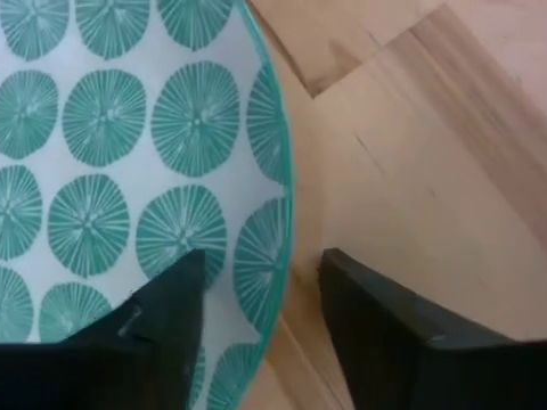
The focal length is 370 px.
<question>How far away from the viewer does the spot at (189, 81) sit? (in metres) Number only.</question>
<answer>0.115</answer>
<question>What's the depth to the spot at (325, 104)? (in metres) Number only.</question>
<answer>0.107</answer>
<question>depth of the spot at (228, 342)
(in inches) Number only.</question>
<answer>4.3</answer>
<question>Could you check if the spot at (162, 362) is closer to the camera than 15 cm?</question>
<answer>yes</answer>
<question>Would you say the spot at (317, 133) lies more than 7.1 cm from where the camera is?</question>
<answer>yes</answer>
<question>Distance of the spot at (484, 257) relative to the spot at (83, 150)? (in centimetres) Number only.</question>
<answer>12.5</answer>
